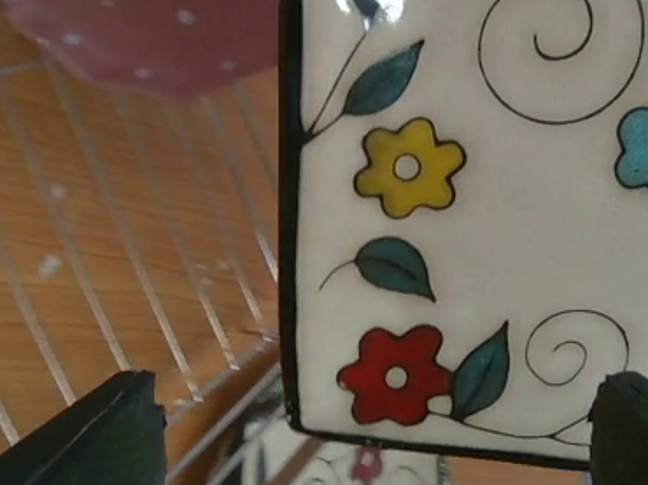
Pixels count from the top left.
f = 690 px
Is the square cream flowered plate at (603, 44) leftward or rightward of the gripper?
Right
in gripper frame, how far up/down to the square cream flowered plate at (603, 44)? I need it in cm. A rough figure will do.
Up by 2 cm
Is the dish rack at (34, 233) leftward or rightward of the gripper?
Left
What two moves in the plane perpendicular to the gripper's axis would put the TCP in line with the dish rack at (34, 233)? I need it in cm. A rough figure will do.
Left by 17 cm; down by 10 cm
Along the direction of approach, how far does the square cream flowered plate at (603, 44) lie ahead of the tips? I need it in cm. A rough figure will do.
Roughly 12 cm
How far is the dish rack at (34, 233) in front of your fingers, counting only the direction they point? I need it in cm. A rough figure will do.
Roughly 22 cm
